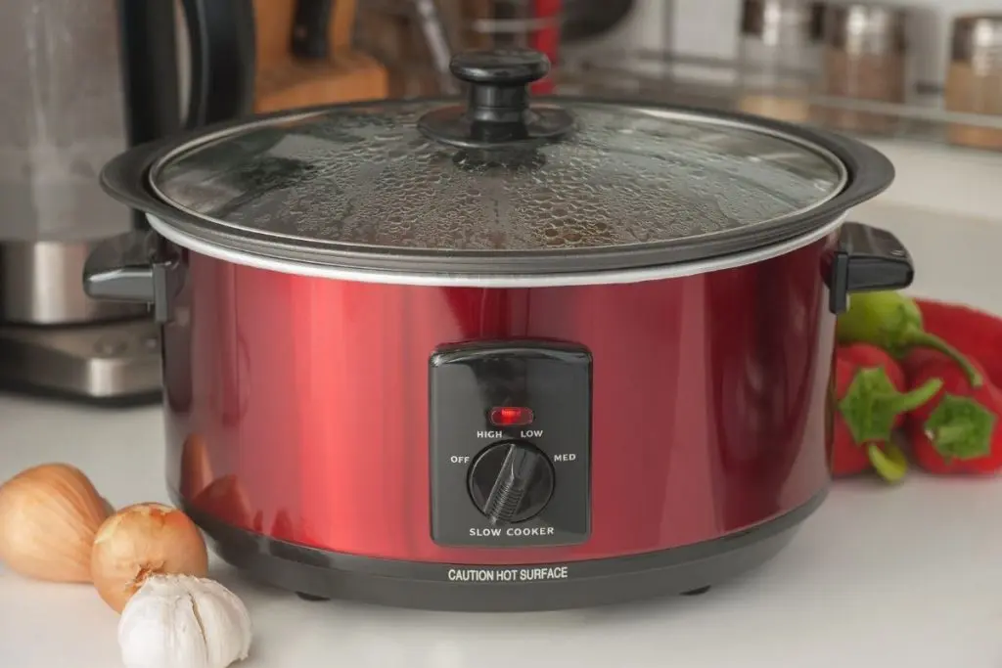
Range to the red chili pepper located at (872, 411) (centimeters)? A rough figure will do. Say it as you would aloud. One hundred thirty-three centimetres.
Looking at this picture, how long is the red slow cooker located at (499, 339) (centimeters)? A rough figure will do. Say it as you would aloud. Thirty-nine centimetres.
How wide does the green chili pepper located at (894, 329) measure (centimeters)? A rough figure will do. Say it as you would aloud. Three centimetres.
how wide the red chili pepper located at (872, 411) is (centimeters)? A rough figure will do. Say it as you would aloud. Five centimetres.
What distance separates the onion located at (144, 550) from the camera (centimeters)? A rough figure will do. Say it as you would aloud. One hundred sixteen centimetres.
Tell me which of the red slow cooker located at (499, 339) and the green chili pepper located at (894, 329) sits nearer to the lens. The red slow cooker.
